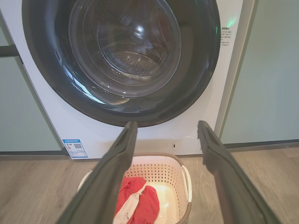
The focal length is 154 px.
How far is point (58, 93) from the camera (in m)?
0.444
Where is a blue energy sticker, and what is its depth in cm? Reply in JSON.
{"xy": [75, 148], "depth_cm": 61.3}
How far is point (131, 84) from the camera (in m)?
0.495
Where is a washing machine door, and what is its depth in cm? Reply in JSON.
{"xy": [198, 62], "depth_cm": 41.5}
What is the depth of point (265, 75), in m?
0.498
